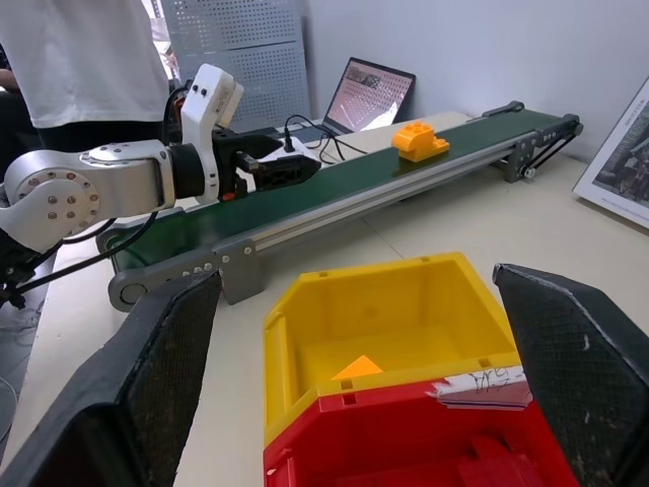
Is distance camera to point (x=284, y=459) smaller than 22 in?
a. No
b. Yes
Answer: b
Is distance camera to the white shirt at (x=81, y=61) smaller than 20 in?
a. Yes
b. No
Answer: b
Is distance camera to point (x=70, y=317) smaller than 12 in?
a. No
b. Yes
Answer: a
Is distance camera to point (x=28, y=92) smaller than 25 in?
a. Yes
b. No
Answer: b
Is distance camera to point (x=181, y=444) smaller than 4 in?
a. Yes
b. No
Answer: a
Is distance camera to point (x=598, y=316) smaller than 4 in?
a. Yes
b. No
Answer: a
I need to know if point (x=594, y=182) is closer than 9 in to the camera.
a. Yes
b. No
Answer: b
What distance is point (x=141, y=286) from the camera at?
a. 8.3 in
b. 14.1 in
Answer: b
